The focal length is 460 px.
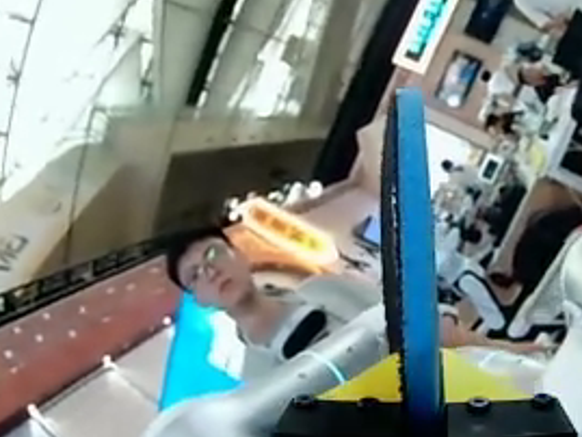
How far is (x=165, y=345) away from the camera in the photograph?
140.77 inches

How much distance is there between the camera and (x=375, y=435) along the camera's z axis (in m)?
0.08

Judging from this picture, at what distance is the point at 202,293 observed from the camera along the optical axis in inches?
45.86

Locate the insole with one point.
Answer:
[409,236]

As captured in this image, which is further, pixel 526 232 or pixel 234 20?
pixel 234 20

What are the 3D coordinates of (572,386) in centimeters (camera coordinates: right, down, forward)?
(24.1, 15.9, 33.4)

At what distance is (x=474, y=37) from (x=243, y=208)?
4309 millimetres

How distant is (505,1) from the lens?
574.4 cm

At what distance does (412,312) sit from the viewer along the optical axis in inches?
3.48

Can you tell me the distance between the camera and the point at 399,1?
6578 millimetres

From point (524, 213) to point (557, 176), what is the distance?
285mm

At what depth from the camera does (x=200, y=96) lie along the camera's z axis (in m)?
5.69

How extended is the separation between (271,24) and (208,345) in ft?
18.11

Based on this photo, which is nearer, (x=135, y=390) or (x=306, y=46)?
(x=135, y=390)

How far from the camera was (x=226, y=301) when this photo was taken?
115.6cm

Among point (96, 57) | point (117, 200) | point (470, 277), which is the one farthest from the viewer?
point (117, 200)

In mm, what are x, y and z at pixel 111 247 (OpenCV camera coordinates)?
(-2176, 364, 5160)

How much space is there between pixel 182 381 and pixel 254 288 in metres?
0.76
